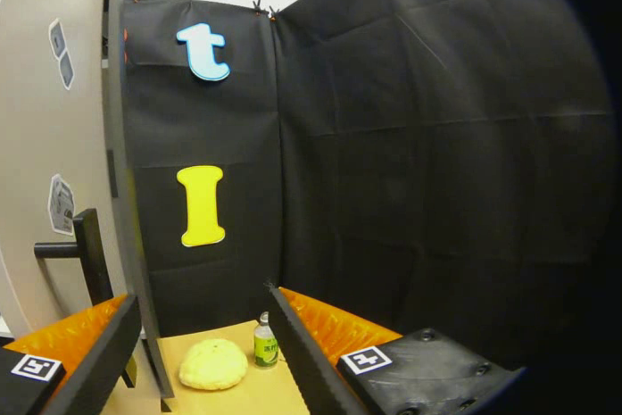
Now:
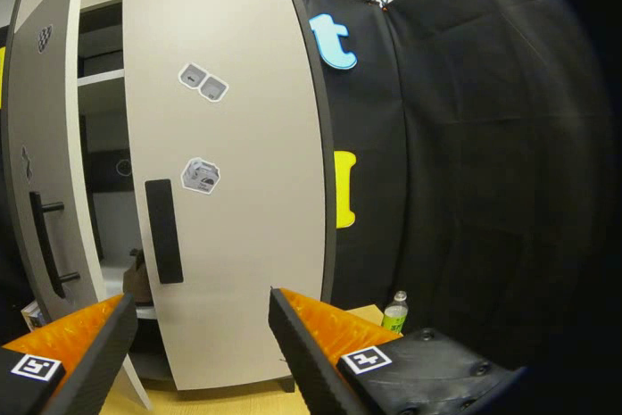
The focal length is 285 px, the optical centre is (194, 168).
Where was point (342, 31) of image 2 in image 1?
[218, 41]
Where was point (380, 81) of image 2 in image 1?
[255, 92]
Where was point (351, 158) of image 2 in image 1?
[216, 172]
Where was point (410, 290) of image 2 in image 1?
hidden
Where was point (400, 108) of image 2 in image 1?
[275, 120]
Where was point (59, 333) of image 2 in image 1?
on the gripper
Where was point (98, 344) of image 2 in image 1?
on the gripper
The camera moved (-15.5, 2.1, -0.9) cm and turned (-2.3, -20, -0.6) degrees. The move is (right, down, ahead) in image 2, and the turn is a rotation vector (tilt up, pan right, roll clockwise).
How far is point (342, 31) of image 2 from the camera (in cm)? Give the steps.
In image 1: (218, 41)
Lens distortion: too large to triangulate
Depth by eye ~ 93.3 cm
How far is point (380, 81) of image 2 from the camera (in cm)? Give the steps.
In image 1: (255, 92)
Lens distortion: too large to triangulate
Depth by eye ~ 93.1 cm
